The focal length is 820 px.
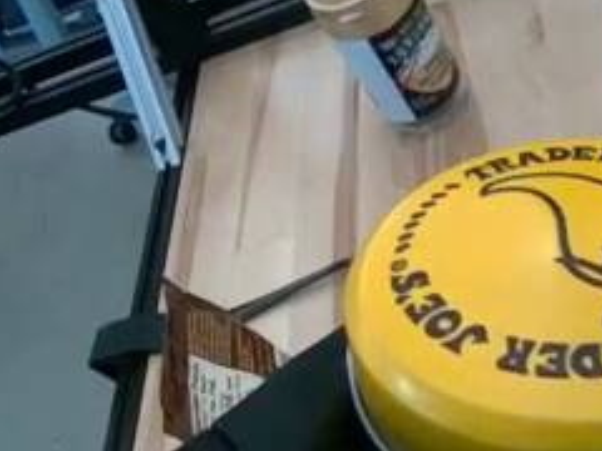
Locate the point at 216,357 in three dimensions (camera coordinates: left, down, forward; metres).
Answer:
(0.035, 0.058, 0.373)

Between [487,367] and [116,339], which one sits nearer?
[487,367]

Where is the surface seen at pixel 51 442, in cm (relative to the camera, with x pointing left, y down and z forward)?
(48.1, 43.2, 174.9)

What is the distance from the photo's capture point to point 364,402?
0.081m

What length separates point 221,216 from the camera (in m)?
0.569

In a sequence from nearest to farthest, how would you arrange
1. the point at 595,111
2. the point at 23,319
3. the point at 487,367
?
the point at 487,367 → the point at 595,111 → the point at 23,319

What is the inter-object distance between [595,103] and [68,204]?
1886 millimetres

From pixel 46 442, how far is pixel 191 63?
127.9 cm

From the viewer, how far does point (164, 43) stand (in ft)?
2.182

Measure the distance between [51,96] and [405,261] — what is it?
0.701 metres

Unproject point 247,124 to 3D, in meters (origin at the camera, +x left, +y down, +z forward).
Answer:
(0.036, -0.074, 0.613)

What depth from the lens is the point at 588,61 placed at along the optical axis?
0.479 metres

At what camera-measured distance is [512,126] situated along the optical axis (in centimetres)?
48.1

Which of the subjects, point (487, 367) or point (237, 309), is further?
point (237, 309)

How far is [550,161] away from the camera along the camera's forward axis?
0.090 m

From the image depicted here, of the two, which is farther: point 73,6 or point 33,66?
point 73,6

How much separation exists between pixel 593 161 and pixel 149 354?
46.4cm

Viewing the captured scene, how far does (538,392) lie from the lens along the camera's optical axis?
0.066 meters

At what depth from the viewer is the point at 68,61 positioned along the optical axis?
0.762m

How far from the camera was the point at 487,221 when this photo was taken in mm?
84

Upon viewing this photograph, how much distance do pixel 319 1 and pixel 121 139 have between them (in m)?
1.835

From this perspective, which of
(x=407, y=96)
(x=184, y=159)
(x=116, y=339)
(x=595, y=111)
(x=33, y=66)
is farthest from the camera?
(x=33, y=66)

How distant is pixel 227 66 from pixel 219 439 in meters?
0.611
